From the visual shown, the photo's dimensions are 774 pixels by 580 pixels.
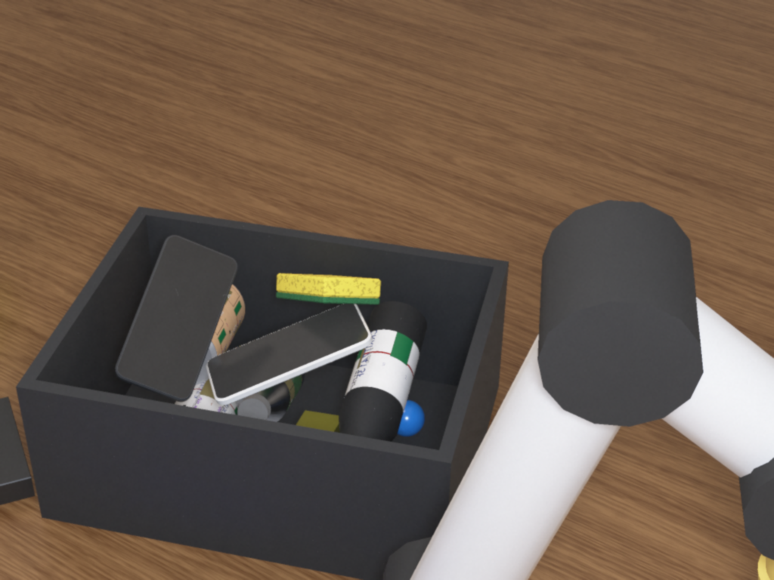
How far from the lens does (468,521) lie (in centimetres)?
101.9

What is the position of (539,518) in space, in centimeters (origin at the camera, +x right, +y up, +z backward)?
(10.8, -16.3, -99.2)

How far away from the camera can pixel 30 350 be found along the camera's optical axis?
61.51 inches

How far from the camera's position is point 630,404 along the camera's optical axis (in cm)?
89.4

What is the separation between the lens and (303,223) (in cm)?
176.6

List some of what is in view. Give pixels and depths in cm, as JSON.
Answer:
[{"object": "phone", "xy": [287, 353], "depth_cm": 134.8}, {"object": "ball", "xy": [411, 419], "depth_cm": 143.1}]

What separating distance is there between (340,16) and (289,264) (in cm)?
86.2

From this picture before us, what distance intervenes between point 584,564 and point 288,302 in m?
0.424

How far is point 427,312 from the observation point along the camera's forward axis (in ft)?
4.812

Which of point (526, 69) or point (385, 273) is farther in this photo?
point (526, 69)

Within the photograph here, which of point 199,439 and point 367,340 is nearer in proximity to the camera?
point 199,439

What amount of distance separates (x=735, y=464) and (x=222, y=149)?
3.643 feet

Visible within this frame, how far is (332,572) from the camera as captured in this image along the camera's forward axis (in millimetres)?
1307

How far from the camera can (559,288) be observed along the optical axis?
890 millimetres

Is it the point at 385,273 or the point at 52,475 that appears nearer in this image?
the point at 52,475

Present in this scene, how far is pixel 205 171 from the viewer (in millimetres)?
1861

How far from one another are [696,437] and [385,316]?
1.743ft

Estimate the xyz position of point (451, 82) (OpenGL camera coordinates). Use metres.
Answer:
(0.095, 0.306, -2.061)
